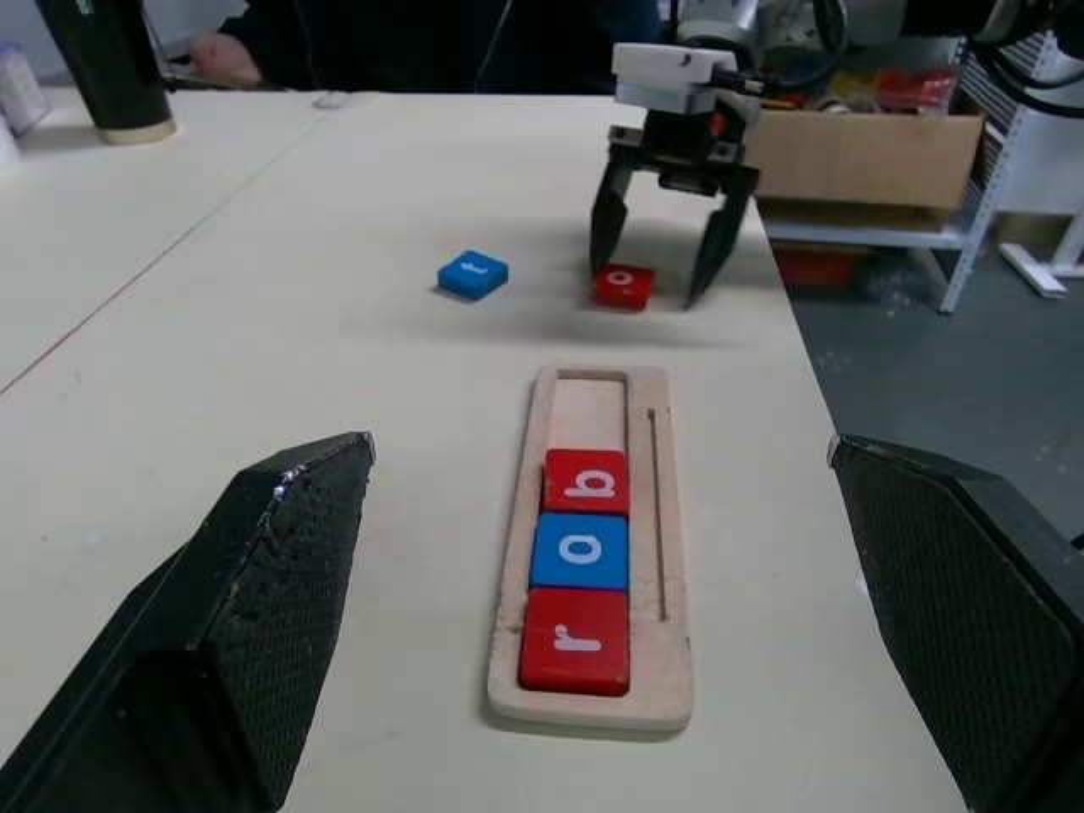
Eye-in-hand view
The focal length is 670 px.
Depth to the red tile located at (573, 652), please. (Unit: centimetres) 19.5 centimetres
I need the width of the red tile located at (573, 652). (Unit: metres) 0.031 metres
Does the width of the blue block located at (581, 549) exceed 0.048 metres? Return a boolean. False
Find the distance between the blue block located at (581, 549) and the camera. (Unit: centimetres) 22.6 centimetres
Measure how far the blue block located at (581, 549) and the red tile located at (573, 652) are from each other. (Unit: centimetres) 3.9 centimetres
